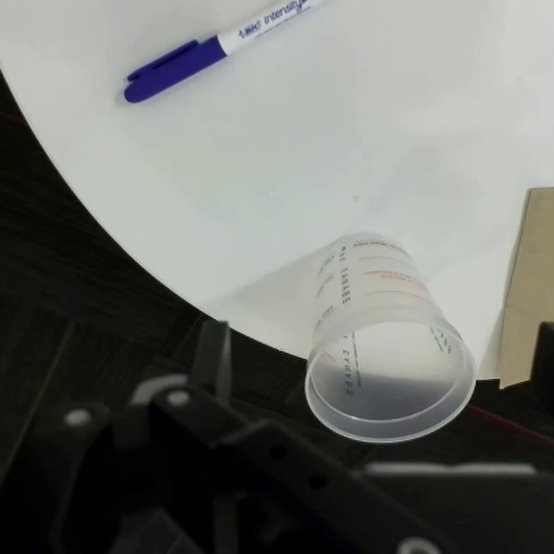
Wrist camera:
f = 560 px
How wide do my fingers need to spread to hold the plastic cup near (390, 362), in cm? 8.2cm
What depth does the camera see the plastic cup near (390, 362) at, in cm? 35.5cm
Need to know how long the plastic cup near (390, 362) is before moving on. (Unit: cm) 11.8cm
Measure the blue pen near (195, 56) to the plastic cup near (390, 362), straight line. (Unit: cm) 21.5cm
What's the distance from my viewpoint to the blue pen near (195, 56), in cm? 31.0cm
